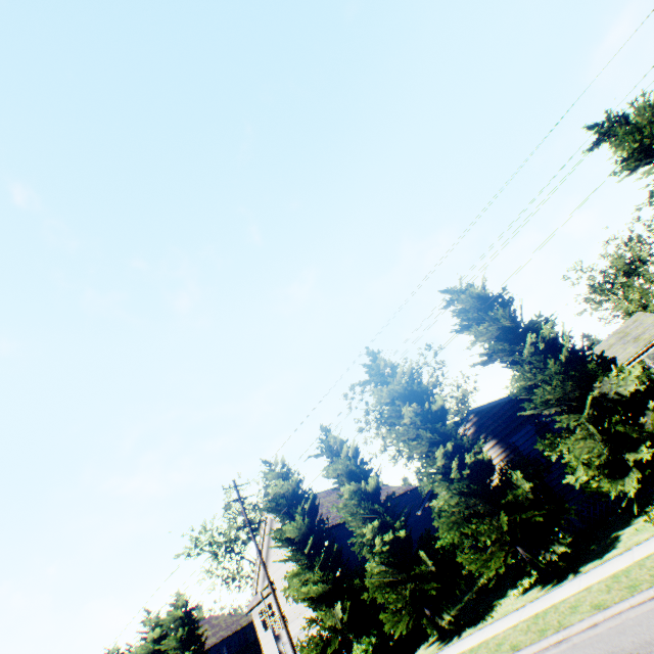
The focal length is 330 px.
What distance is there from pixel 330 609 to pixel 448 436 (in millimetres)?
11082

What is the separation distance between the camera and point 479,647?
1058 centimetres

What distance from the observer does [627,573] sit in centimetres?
853

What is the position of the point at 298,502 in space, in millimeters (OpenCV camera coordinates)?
(-1811, 11297, 21078)

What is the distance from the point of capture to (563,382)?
11.7 meters

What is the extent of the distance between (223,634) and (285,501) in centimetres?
5426

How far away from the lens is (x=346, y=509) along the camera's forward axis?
1714 cm

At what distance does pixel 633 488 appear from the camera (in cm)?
983

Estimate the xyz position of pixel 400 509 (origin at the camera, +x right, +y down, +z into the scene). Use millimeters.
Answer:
(7126, 17789, 31891)

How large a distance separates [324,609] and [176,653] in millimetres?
18543

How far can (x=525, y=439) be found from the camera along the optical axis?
16.3m

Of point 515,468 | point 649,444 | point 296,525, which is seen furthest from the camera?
point 296,525

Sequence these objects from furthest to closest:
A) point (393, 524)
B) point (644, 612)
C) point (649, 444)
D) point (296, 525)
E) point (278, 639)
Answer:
point (278, 639) → point (296, 525) → point (393, 524) → point (649, 444) → point (644, 612)

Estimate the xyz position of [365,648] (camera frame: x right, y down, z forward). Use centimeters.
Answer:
(176, 1479, 1505)

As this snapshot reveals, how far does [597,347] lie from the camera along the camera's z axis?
86.1ft

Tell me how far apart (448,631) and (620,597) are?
10210 millimetres

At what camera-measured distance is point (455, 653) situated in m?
11.5

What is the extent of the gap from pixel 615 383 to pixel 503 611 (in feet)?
31.2

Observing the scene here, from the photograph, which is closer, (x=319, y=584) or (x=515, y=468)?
(x=515, y=468)

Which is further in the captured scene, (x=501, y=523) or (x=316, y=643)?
(x=316, y=643)

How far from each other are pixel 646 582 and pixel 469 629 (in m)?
8.39

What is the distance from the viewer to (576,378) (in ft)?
39.2

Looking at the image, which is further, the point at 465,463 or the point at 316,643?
the point at 316,643
